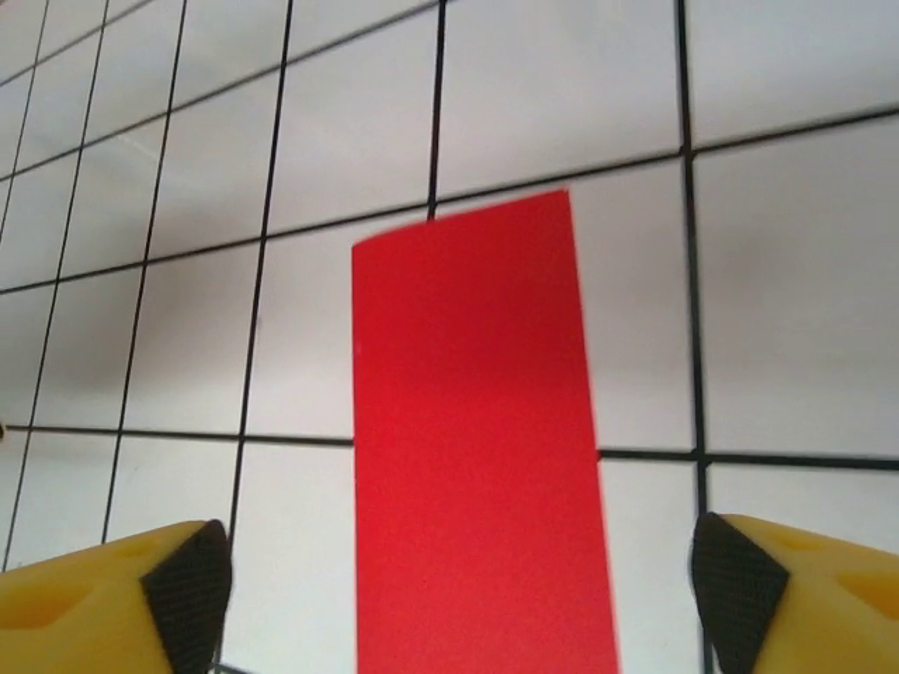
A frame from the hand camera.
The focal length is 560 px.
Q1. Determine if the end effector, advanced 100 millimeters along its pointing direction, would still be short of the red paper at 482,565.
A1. No.

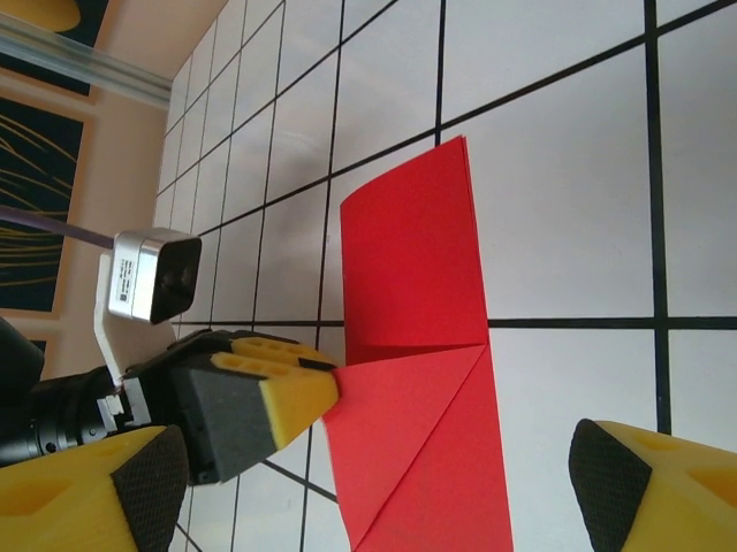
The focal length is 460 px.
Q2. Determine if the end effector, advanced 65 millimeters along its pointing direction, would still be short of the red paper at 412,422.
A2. Yes.

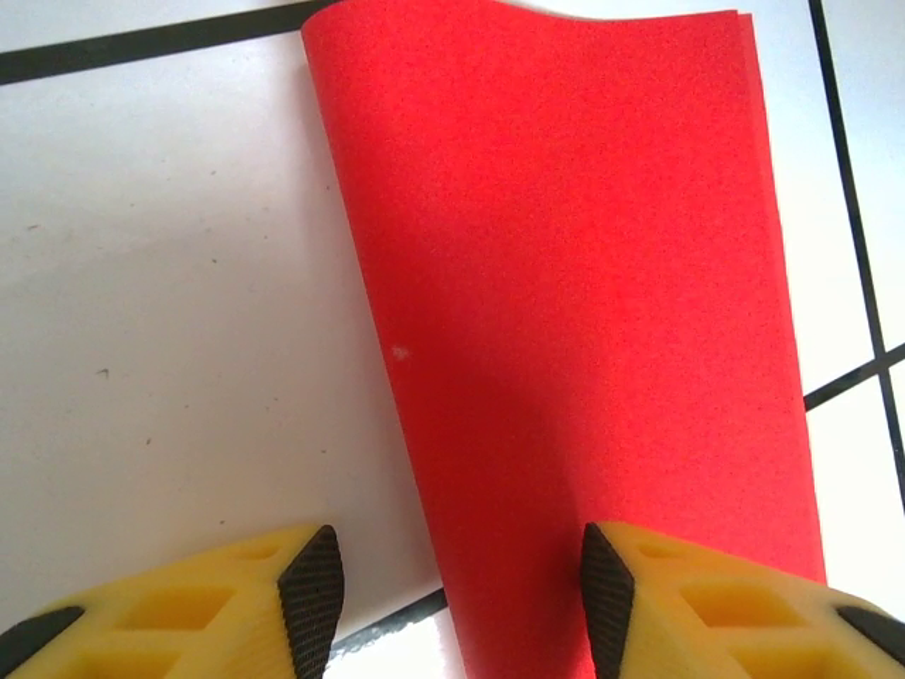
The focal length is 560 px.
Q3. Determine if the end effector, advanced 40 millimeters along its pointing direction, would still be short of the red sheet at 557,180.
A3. No.

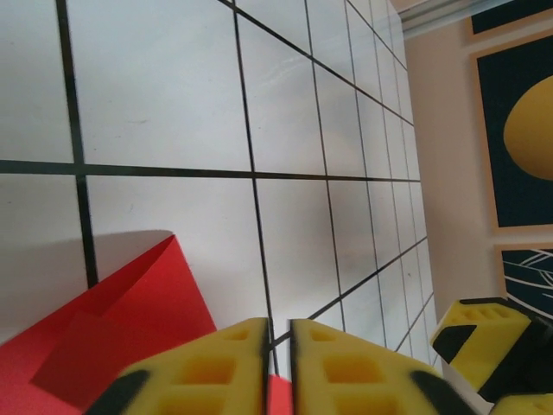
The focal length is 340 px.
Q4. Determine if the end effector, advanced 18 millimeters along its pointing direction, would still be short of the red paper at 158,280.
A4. Yes.

